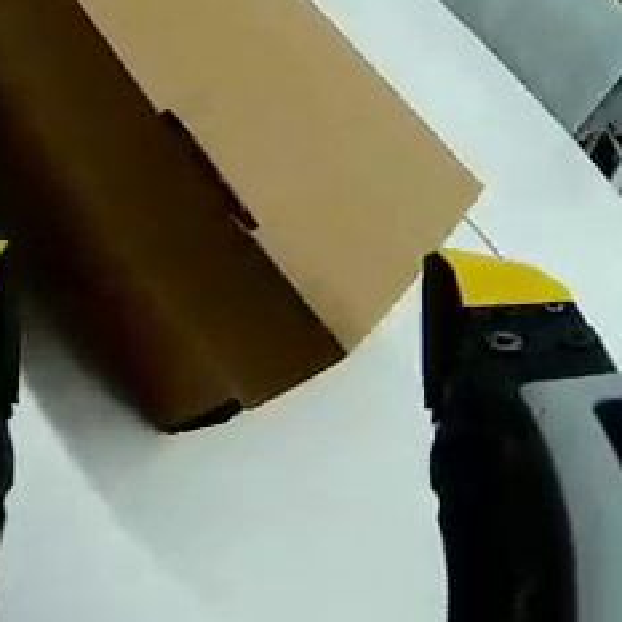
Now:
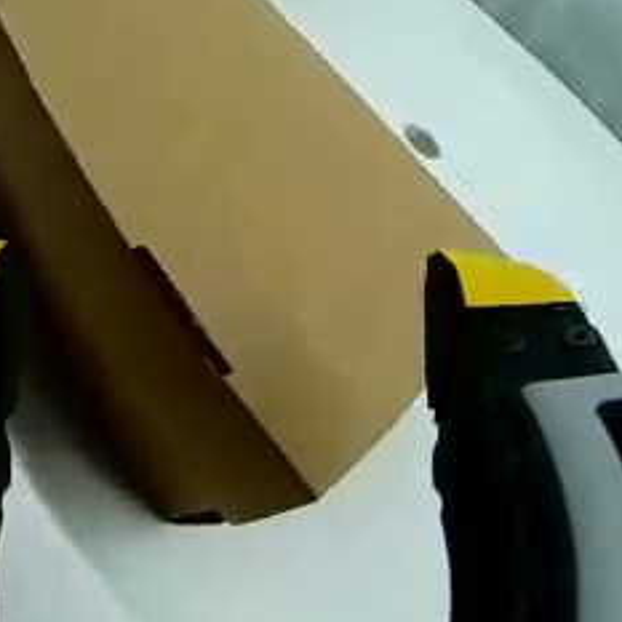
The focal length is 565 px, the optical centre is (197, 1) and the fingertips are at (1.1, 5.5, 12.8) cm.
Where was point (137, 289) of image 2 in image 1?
[162, 156]
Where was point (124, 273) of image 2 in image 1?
[147, 152]
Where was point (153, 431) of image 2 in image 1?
[163, 332]
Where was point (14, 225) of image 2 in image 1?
[31, 156]
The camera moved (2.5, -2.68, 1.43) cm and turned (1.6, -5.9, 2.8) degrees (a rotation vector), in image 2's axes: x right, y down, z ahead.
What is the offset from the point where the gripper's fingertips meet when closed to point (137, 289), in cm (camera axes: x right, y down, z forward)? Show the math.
Match in image 1: (162, 156)
Lens distortion: too large to triangulate
Depth by eye ~ 13.3 cm
Right of the camera ~ -1.6 cm
Down from the camera ~ 7.5 cm
From the fingertips = (right, down, depth) - fingertips = (-1.6, 7.5, 13.3) - (1.1, 5.5, 12.8) = (-2.7, 2.0, 0.5) cm
Between the fingers? no
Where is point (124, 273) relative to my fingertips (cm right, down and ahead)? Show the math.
Match in image 1: (147, 152)
Lens distortion: too large to triangulate
Depth by eye ~ 13.7 cm
Right of the camera ~ -1.9 cm
Down from the camera ~ 7.2 cm
From the fingertips = (right, down, depth) - fingertips = (-1.9, 7.2, 13.7) - (1.1, 5.5, 12.8) = (-3.0, 1.7, 0.9) cm
Between the fingers? maybe
